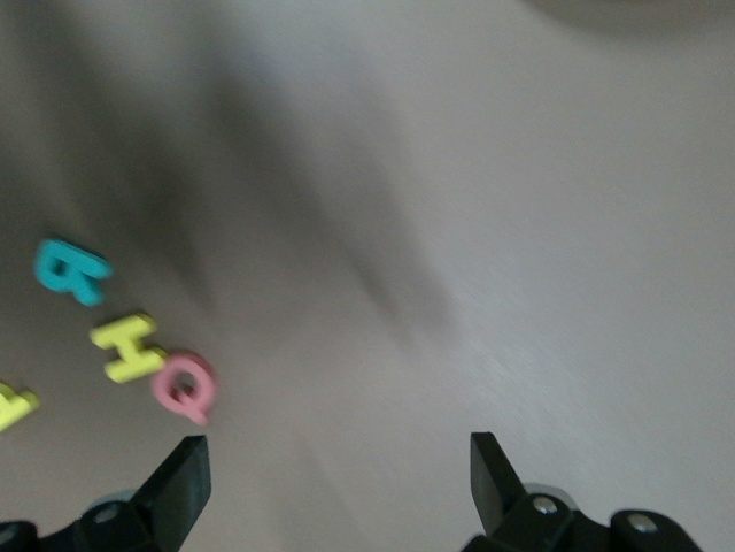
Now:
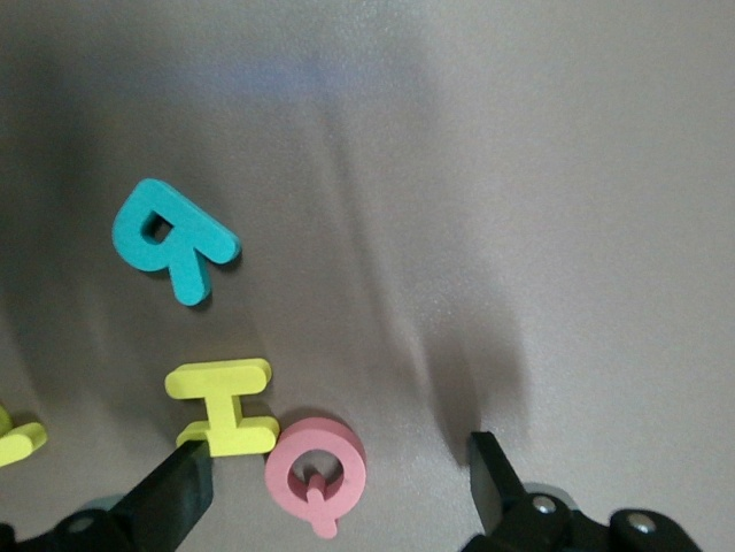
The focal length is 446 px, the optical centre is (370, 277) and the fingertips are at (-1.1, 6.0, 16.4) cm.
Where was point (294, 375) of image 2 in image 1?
[168, 325]
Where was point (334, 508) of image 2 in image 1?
[199, 406]
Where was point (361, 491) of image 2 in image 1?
[212, 395]
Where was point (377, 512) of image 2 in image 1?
[237, 408]
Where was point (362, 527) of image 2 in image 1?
[226, 418]
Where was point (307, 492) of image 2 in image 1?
[179, 396]
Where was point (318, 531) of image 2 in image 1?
[195, 421]
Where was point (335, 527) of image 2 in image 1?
[205, 418]
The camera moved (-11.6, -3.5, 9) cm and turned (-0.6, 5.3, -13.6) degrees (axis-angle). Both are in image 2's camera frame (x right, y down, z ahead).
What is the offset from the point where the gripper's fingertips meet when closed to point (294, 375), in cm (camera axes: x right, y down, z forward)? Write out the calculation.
Same point in image 1: (168, 325)
Lens distortion: small
Corrected for the turn = (168, 325) rotated by (0.6, -5.3, 13.6) degrees = (111, 266)
Disparity in x = 111 − 294 = -183 px
Pixels from centre = 111 − 370 = -259 px
Depth = (focal length × move right − pixels from centre × move ahead) / disparity = (446 × (-11.6) − (-259) × 9) / (-183) = (-5173.6 − (-2331)) / (-183) = -2842.6 / (-183) = 15.5 cm
Right of the camera = (x − centre x) × depth / focal length = (294 − 370) × 15.5 / 446 = -2.6 cm
Down from the camera = (y − centre y) × depth / focal length = (375 − 277) × 15.5 / 446 = 3.4 cm
From the fingertips = (right, down, depth) − fingertips = (-2.6, 3.4, 15.5) − (-1.1, 6.0, 16.4) = (-1.5, -2.6, -0.9) cm
Would closing now pinch that exact spot? no
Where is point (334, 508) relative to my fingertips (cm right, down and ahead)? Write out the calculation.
Same point in image 1: (199, 406)
Lens distortion: small
Corrected for the turn = (199, 406) rotated by (0.6, -5.3, 13.6) degrees = (124, 356)
Disparity in x = 124 − 334 = -210 px
Pixels from centre = 124 − 370 = -246 px
Depth = (focal length × move right − pixels from centre × move ahead) / disparity = (446 × (-11.6) − (-246) × 9) / (-210) = (-5173.6 − (-2214)) / (-210) = -2959.6 / (-210) = 14.1 cm
Right of the camera = (x − centre x) × depth / focal length = (334 − 370) × 14.1 / 446 = -1.1 cm
Down from the camera = (y − centre y) × depth / focal length = (508 − 277) × 14.1 / 446 = 7.3 cm
From the fingertips = (right, down, depth) − fingertips = (-1.1, 7.3, 14.1) − (-1.1, 6.0, 16.4) = (0.0, 1.3, -2.3) cm
Would closing now pinch that exact spot? maybe
